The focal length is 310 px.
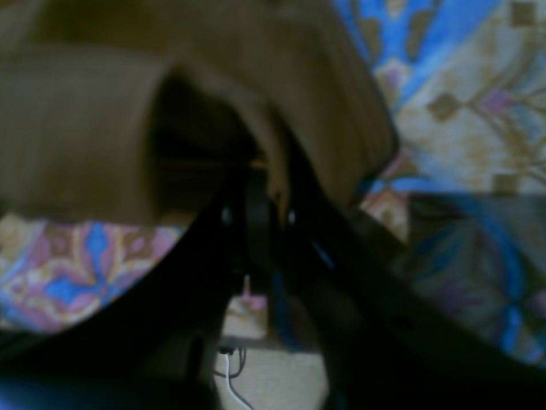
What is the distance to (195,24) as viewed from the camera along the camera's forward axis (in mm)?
110

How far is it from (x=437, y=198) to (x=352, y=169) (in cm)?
3.3

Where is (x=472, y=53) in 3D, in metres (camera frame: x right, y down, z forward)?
(0.064, -0.049, 0.100)

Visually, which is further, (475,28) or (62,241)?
(62,241)

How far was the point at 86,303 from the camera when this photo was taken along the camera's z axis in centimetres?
14.4

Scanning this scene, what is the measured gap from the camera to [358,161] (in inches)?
4.08

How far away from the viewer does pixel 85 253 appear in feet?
0.46

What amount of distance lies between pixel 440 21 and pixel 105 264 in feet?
0.53

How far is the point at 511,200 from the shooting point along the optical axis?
0.342ft

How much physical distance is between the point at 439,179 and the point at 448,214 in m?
0.01

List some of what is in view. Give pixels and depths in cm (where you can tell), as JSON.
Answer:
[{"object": "table", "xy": [503, 113], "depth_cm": 10.1}, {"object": "t-shirt", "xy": [48, 130]}]

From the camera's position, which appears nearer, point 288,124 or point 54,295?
point 288,124

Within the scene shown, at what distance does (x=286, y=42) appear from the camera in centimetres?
10.3

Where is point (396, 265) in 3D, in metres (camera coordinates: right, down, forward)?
(0.045, 0.022, 0.115)

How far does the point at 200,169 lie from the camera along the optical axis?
116 mm

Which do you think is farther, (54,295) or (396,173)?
(54,295)

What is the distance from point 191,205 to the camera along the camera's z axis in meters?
0.12

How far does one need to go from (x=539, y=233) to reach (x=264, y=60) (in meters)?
0.11
